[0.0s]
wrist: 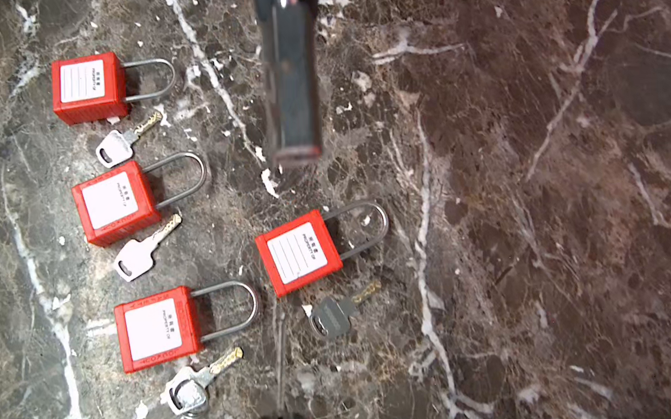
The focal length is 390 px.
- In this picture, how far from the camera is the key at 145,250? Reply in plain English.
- The key at 145,250 sits about 247 mm away.
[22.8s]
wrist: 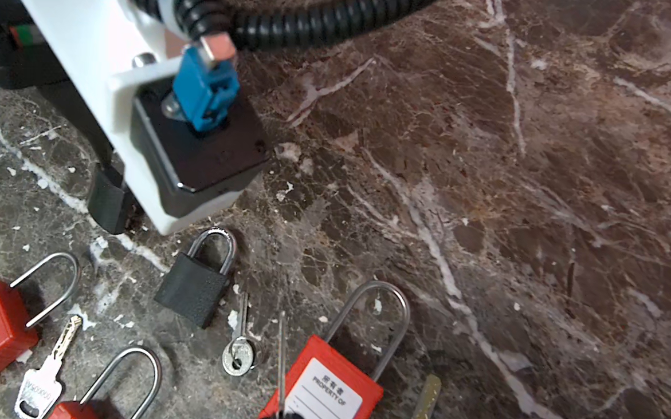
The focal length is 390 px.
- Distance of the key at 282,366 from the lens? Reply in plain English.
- It's about 170 mm away.
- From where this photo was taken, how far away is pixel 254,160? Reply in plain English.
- 113 mm.
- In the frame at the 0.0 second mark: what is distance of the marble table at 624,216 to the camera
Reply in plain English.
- 299 mm.
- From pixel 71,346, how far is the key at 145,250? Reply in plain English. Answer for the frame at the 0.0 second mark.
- approx 73 mm
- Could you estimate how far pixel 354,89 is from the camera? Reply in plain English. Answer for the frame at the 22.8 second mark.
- Approximately 256 mm.
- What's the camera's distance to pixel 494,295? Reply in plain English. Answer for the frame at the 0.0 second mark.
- Around 274 mm.
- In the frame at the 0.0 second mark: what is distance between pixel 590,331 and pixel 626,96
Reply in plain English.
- roughly 166 mm
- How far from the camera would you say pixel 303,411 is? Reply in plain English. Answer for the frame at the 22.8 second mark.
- About 170 mm from the camera.
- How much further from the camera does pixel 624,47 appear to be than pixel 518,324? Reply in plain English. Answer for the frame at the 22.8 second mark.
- Something like 61 mm.
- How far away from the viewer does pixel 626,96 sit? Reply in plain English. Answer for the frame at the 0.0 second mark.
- Maybe 324 mm.
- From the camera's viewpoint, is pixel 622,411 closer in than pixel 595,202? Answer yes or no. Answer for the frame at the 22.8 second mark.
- Yes.
